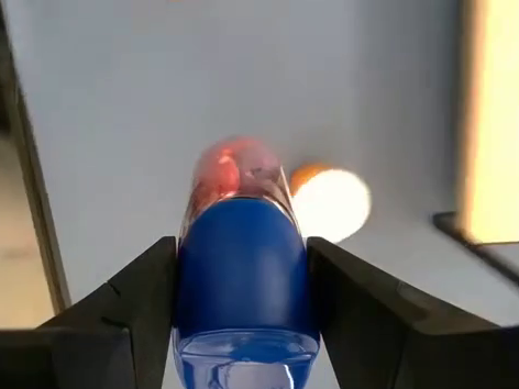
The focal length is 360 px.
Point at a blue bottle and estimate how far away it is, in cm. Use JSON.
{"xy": [244, 331], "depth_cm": 7.8}
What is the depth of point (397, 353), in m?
0.06
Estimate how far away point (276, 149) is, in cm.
29.9
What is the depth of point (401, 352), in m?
0.06
